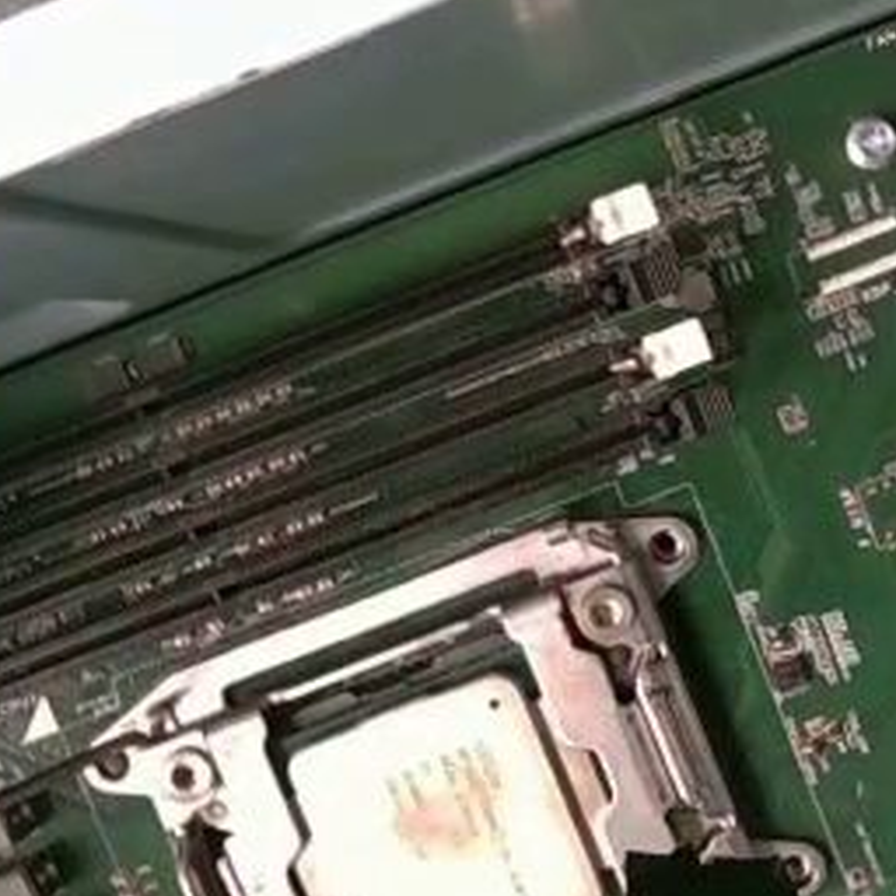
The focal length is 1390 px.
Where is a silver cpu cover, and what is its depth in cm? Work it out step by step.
Pixel: (407, 789)
Edges: (197, 895), (689, 702)
Span in pixels = sqrt((689 - 197)^2 + (895 - 702)^2) = 529 px
Real span ≈ 8.2 cm
Distance from the camera = focal length * real span / span in pixels = 1390 * 8.2 / 529 = 21.5 cm
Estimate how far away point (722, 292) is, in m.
0.215
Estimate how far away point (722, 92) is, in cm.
21.1
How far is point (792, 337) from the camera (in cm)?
21.5
